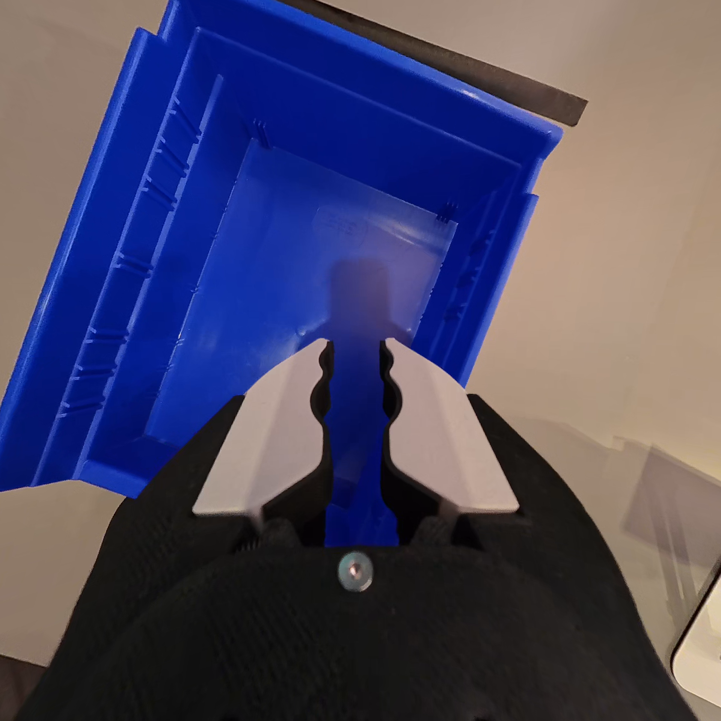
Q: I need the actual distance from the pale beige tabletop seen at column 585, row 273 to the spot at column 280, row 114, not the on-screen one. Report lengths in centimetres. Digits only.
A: 27.2
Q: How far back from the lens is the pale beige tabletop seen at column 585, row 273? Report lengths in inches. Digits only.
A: 10.3
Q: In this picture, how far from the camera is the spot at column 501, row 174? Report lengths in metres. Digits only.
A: 0.188
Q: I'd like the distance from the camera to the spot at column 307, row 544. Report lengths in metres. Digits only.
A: 0.224
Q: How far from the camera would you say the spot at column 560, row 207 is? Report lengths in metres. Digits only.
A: 0.258
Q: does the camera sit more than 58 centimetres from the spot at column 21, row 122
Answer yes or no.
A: no
